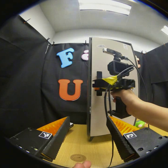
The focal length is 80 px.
**Question:** How far into the scene is the beige cabinet door located at (102, 112), counting from the camera?
Options: 0.426 meters | 0.879 meters | 0.206 meters
**Answer:** 0.426 meters

**Question:** Camera distance of the handle located at (99, 75)?
Options: 0.442 meters | 0.891 meters
**Answer:** 0.442 meters

**Question:** What distance separates the spot at pixel (77, 71) from the camera?
Options: 0.286 meters | 0.527 meters | 0.969 meters
**Answer:** 0.969 meters

**Question:** What is the distance between the camera and the spot at pixel (69, 46)?
Options: 0.259 meters | 1.055 meters | 0.523 meters
**Answer:** 1.055 meters

**Question:** How far from the camera would you say the spot at pixel (150, 81) is?
Options: 0.344 meters | 0.914 meters | 0.561 meters | 0.211 meters
**Answer:** 0.914 meters

**Question:** Check which of the spot at pixel (71, 128) and the spot at pixel (149, 52) is farther from the camera.
Options: the spot at pixel (149, 52) | the spot at pixel (71, 128)
**Answer:** the spot at pixel (149, 52)

**Question:** Could you estimate how far the spot at pixel (138, 38) is from the camera?
Options: 5.176 meters | 2.580 meters | 1.287 meters | 10.381 meters
**Answer:** 1.287 meters

**Question:** Depth of the spot at pixel (78, 128) from the viewer?
Options: 0.679 meters | 1.457 meters
**Answer:** 0.679 meters

